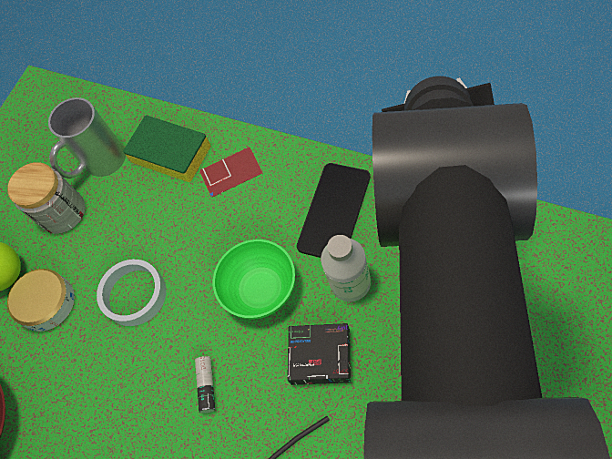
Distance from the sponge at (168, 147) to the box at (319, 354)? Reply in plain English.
The estimated distance from the sponge at (168, 147) to the box at (319, 354) is 40.2cm.

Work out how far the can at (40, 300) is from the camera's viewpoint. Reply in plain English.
In camera coordinates, the can at (40, 300) has a depth of 96.9cm.

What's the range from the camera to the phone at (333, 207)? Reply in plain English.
In this image, the depth of the phone at (333, 207) is roughly 98.5cm.

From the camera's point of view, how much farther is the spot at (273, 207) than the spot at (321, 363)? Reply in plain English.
In this image, the spot at (273, 207) is behind the spot at (321, 363) by roughly 14.1cm.

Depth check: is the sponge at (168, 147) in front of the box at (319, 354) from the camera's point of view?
Nope

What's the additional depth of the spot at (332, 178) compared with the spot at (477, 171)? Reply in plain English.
Depth-wise, the spot at (332, 178) exceeds the spot at (477, 171) by 53.0cm.

